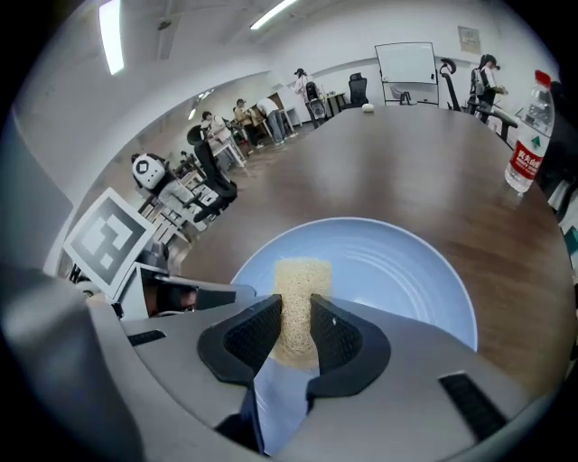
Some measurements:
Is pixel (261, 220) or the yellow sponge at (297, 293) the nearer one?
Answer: yellow sponge at (297, 293)
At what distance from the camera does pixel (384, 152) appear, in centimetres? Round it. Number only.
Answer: 26
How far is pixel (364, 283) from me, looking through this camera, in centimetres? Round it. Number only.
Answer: 13
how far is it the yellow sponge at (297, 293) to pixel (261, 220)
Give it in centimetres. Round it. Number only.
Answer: 19
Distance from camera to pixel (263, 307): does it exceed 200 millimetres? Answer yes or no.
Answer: No
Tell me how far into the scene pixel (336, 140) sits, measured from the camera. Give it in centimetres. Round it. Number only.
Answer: 39
